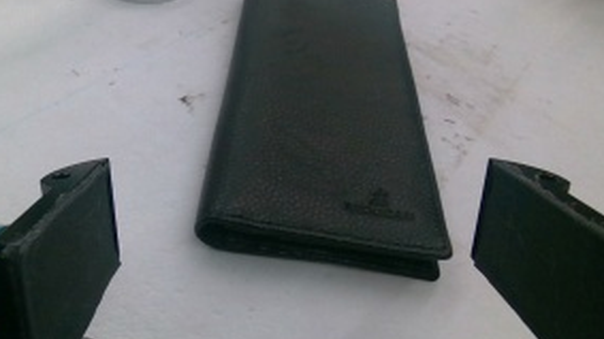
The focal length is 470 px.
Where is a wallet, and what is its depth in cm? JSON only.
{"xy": [325, 124], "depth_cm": 20.2}
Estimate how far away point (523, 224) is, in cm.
8.6
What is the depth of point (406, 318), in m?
0.17
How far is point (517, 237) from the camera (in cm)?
8.8
